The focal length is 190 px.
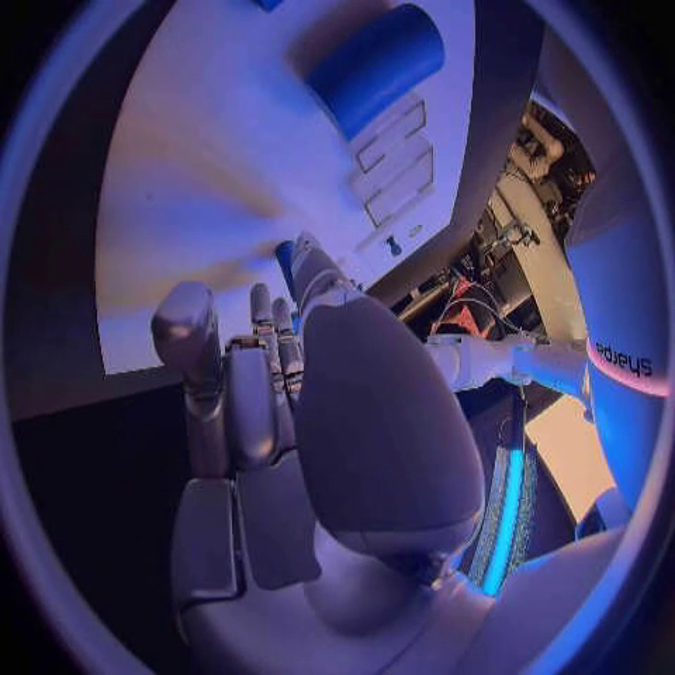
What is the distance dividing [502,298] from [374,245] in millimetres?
1471

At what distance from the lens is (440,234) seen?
1.066 feet

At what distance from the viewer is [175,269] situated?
0.318 ft

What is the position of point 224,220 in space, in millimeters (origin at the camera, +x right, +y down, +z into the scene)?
(-67, -57, 96)

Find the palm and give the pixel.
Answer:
(381,423)

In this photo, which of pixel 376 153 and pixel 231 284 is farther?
pixel 231 284

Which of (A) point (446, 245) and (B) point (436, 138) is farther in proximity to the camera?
(A) point (446, 245)

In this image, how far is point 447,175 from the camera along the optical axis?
168mm

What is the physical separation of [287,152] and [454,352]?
462 millimetres

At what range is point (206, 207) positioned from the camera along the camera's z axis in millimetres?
83

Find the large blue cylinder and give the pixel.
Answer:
[377, 63]

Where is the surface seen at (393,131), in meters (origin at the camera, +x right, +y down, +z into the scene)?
(0.039, -0.108, 0.093)

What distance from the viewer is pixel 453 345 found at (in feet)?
1.35

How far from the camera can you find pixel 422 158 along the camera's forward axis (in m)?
0.11

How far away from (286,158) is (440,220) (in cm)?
28.6

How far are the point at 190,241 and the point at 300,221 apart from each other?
0.08 meters

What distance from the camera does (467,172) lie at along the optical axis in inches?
7.12

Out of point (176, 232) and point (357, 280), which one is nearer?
point (176, 232)

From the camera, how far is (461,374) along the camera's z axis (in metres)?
0.39
